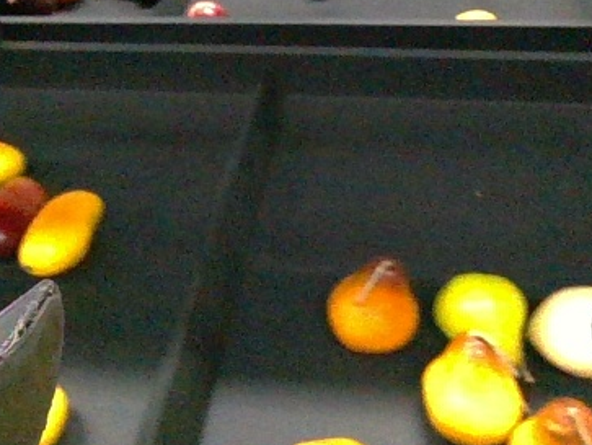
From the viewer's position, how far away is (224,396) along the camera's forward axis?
22.50 inches

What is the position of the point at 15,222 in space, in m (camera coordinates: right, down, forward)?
(-0.307, 0.000, 0.702)

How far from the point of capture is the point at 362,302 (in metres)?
0.592

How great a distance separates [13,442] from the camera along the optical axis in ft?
0.282

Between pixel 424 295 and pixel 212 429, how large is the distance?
0.246m

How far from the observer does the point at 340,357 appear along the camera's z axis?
0.600 metres

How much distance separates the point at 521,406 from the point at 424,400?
0.073 meters

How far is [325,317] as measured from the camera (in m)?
0.640

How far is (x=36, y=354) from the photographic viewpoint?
0.090 metres

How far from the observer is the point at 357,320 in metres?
0.586

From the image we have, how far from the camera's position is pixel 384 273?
0.616 metres

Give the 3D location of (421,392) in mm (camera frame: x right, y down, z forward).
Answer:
(105, 142, 566)

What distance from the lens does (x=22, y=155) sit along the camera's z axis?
2.766 ft

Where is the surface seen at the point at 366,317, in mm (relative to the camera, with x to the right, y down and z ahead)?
(61, 82, 585)
